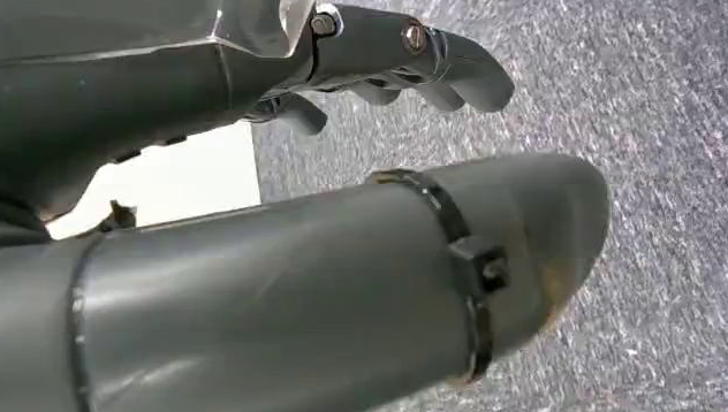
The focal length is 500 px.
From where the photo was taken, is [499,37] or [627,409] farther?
[499,37]

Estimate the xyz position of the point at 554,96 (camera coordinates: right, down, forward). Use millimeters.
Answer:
(253, -146, 645)

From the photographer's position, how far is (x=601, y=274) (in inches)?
22.31

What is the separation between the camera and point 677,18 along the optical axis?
1.744ft

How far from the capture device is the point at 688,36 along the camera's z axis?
52.1 centimetres

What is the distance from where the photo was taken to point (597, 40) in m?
0.605

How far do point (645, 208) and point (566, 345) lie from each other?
191 mm

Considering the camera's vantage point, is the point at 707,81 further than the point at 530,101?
No

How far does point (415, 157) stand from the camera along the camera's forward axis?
84.3cm

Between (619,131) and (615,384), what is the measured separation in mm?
295

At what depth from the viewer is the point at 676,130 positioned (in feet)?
1.704

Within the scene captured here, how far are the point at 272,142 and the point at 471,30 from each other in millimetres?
632

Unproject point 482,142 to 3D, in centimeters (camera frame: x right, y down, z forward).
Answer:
(17.7, -9.5, 73.4)

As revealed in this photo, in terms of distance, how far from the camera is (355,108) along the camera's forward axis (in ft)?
3.259

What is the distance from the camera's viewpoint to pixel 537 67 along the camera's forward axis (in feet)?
2.204

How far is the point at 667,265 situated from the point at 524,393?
0.247m

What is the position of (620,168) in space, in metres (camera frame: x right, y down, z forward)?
(0.301, -0.044, 0.563)

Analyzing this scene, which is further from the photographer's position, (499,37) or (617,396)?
(499,37)

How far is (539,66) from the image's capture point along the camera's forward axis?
67.0 cm

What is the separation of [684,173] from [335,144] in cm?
66.7

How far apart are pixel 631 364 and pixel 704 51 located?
34.9 cm
